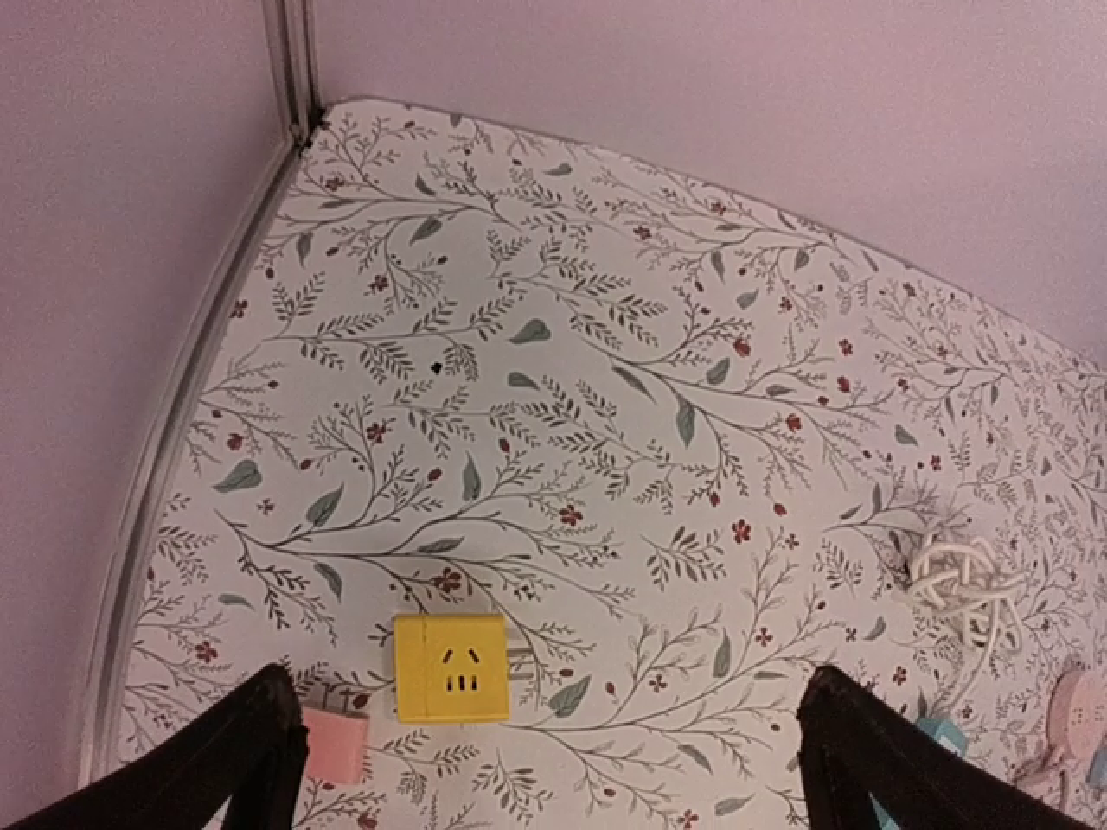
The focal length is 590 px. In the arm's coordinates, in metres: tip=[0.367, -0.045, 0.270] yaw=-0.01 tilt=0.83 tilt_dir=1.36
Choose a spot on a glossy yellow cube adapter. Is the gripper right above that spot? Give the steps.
Glossy yellow cube adapter: pixel (452, 656)
Spot straight below the gripper: (461, 654)
Gap right in the picture ≈ -0.005 m
Gap up in the picture ≈ -0.001 m
Picture right, in the arm's axes = (cos(yaw), sin(yaw)) = (cos(-0.01), sin(-0.01)) = (1.000, -0.010)
Picture up, in the arm's axes = (-sin(yaw), cos(yaw)) = (0.010, 1.000)
Move = gap right * picture right + gap up * picture up = -0.005 * (1.000, -0.010) + (-0.001) * (0.010, 1.000) = (-0.005, -0.001) m
New position = tip + move = (0.367, -0.045) + (-0.005, -0.001) = (0.362, -0.046) m
Length of the move = sqrt((-0.005)^2 + (-0.001)^2) = 0.005 m
Lined up (within 0.02 m)? 0.005 < 0.02, so yes
